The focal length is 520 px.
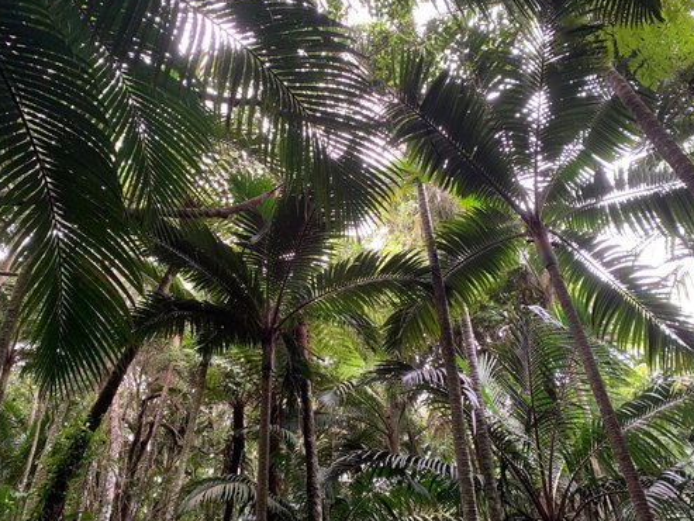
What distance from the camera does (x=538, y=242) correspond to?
178 inches

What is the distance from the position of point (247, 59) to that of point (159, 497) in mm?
10494

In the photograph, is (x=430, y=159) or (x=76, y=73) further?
(x=430, y=159)

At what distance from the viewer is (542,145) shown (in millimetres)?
4673

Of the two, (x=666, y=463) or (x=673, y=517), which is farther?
(x=666, y=463)

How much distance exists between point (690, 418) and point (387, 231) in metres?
5.40

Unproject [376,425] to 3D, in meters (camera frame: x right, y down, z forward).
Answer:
(0.54, 3.06, 9.56)

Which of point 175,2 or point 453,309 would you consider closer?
point 175,2

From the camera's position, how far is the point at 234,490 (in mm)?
6494

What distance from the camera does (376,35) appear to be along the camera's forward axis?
543cm

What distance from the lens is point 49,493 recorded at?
4755mm

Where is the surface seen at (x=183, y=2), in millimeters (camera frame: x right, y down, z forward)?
(-674, -1065, 2146)

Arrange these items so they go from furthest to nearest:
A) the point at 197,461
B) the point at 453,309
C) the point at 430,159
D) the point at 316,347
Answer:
the point at 197,461
the point at 316,347
the point at 453,309
the point at 430,159

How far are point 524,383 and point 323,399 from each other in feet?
9.03

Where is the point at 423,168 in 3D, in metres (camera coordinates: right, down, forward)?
(0.69, -0.84, 4.75)

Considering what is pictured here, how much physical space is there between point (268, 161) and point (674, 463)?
626cm

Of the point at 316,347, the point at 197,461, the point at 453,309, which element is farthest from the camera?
the point at 197,461

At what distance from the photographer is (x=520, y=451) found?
559 centimetres

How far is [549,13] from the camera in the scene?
13.3 ft

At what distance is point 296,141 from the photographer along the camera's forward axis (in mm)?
2582

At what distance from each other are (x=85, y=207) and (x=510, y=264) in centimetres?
444

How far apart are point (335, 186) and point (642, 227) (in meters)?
4.00

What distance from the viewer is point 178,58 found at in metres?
2.16
